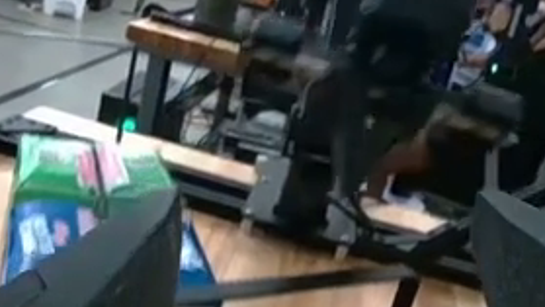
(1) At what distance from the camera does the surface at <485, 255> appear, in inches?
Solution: 4.0 inches
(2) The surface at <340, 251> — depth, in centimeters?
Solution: 70.6 centimeters
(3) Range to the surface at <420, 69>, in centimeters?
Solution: 40.2 centimeters
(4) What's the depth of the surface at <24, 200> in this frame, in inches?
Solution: 12.5 inches
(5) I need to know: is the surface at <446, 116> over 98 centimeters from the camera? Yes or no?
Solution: no
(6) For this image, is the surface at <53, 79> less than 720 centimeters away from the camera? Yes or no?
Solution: yes
